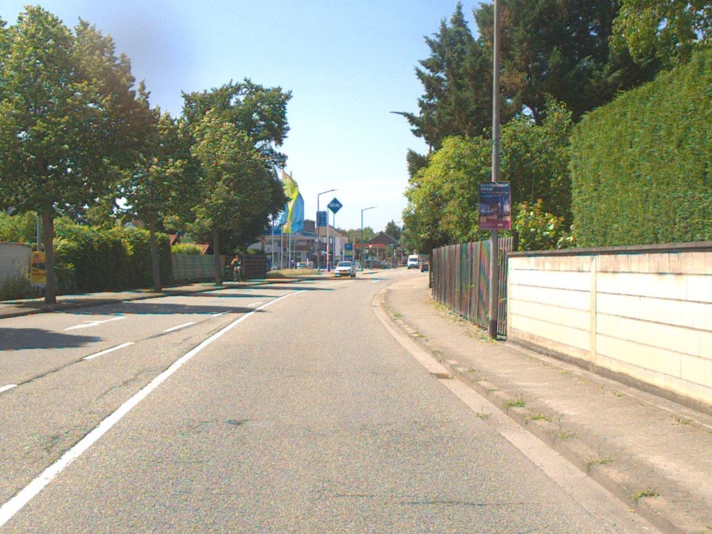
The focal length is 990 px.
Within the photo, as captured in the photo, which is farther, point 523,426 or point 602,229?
point 602,229

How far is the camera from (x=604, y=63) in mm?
37775

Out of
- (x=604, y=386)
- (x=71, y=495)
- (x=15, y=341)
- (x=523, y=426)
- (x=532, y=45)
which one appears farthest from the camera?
(x=532, y=45)

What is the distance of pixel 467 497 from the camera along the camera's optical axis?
6562mm

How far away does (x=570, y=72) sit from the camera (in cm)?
3765

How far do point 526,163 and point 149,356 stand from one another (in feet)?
37.5

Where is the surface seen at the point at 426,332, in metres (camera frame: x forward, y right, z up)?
(20.33, 1.44, -1.29)

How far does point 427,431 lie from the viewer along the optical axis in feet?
29.5

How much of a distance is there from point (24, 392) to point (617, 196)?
8.73 m

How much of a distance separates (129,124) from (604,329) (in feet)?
67.0

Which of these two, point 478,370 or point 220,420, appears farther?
point 478,370

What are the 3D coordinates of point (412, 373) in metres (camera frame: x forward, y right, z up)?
(14.00, 0.80, -1.43)

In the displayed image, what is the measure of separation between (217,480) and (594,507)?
2.54 metres

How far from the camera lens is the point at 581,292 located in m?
13.7

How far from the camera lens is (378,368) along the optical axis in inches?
566

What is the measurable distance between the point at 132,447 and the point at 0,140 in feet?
69.8

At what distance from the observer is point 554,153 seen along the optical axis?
75.4 ft

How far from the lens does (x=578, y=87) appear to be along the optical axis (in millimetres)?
36386

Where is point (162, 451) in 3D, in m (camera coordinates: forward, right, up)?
(7.81, -1.55, -1.41)

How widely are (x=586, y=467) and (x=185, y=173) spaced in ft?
117

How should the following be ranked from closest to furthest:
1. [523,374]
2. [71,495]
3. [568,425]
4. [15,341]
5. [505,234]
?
[71,495], [568,425], [523,374], [15,341], [505,234]

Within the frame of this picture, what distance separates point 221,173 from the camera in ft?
177

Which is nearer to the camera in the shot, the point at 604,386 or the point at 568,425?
the point at 568,425
